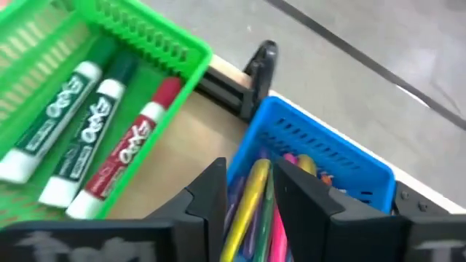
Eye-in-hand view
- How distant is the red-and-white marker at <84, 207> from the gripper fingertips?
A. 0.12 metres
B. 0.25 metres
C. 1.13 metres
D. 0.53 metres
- A
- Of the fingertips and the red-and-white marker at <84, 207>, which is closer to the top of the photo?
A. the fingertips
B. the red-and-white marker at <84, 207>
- A
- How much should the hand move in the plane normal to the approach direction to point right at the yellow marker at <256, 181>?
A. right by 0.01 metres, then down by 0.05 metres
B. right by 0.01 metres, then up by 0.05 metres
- A
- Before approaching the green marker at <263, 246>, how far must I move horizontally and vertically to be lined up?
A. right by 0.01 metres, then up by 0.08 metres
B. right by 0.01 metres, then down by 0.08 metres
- B
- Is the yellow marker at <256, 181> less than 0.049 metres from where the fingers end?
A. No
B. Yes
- A
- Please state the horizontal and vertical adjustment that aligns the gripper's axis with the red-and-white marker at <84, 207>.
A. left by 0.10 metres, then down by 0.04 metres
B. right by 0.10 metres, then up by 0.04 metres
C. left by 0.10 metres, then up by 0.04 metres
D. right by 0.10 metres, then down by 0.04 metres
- A
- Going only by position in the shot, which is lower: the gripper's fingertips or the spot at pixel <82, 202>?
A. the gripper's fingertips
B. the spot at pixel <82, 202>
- B
